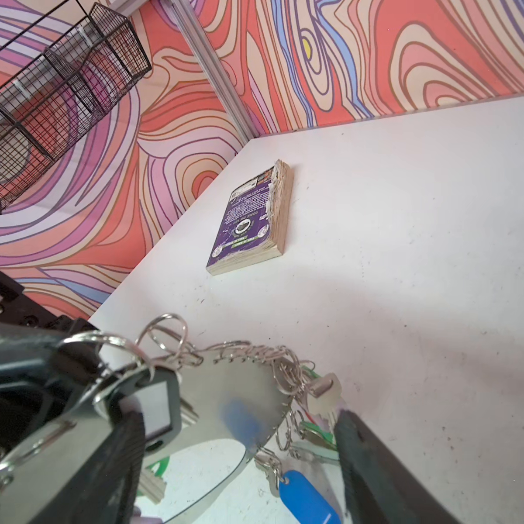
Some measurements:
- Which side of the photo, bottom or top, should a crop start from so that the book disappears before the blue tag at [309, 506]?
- top
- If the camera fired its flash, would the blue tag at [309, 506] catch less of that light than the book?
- no
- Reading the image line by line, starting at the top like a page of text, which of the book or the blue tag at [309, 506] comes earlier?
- the book
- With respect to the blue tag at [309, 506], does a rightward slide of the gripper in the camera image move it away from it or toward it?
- toward it
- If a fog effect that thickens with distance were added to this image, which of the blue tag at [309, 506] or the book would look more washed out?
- the book
